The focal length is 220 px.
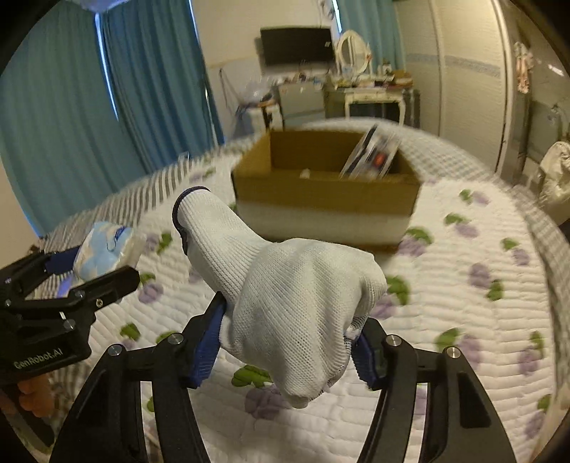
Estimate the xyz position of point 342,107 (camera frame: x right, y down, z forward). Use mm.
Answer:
(546, -1239, 1739)

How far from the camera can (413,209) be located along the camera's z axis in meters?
0.222

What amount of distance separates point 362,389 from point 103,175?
1769mm

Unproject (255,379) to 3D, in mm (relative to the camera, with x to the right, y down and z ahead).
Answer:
(-26, 131, 175)

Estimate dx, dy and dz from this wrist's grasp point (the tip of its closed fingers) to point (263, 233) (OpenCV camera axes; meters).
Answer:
(-0.027, -0.044, 0.151)

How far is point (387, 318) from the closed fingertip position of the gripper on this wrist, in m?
0.135

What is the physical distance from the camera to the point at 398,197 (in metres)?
0.213

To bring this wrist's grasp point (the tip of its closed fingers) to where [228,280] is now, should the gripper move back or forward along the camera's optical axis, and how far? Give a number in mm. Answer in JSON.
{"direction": "back", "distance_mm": 25}

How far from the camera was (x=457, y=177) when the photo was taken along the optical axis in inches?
13.77

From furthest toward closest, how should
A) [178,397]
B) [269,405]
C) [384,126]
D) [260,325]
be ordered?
[384,126] → [269,405] → [260,325] → [178,397]

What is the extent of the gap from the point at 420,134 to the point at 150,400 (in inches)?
32.22

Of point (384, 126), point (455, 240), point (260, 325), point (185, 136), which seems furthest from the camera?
point (185, 136)

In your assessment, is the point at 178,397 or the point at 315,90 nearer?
the point at 178,397

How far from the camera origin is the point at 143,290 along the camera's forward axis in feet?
0.956

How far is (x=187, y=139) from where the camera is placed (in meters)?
1.875

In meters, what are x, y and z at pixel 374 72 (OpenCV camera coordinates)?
(1.020, -1.874, 1.772)

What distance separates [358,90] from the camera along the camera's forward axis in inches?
63.48

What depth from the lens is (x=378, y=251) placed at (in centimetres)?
26.9

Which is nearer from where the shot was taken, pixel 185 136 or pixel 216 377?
pixel 216 377

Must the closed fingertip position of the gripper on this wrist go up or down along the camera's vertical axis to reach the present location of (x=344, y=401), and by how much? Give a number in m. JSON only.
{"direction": "down", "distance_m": 0.104}

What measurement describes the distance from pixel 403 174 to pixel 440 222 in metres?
0.112

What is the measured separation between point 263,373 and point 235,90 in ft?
7.260

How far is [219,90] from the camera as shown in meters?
1.671

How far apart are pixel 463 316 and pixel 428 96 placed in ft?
8.907

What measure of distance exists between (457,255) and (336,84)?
2.127 metres

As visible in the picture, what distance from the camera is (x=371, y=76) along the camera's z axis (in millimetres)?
1721

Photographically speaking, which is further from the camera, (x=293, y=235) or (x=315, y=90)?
(x=315, y=90)
